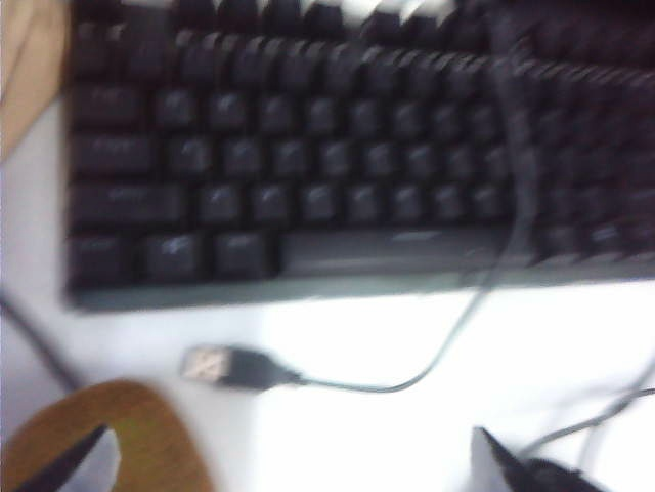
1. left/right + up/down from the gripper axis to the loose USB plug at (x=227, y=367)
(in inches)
You'd move 1.4 inches to the left and 2.0 inches down.
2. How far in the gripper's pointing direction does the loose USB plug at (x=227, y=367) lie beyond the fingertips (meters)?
That'd be 0.073 meters.
